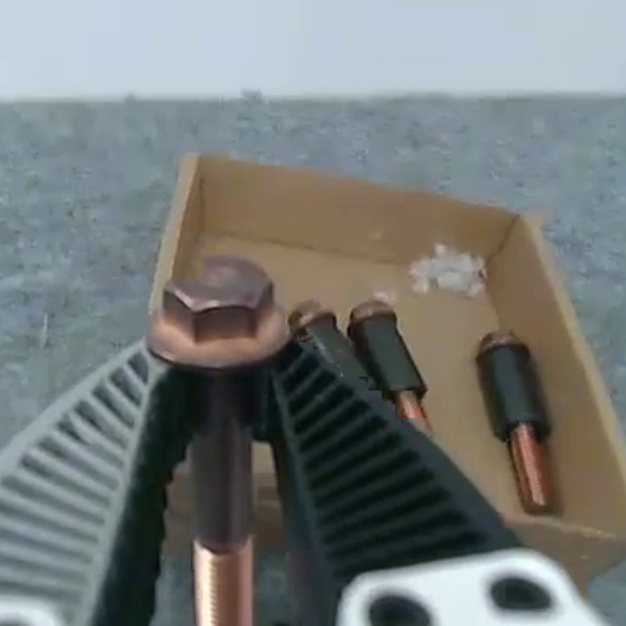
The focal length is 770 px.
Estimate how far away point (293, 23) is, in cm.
43.7
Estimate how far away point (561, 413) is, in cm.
27.4
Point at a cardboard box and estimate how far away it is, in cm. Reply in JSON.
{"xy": [337, 239], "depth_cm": 34.9}
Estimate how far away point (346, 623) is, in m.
0.069
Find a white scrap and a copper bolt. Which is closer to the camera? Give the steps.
White scrap: pixel (454, 270), depth ~ 34.4 cm
Copper bolt: pixel (219, 325), depth ~ 10.8 cm
Comparison: 10.8 < 34.4
Closer: copper bolt
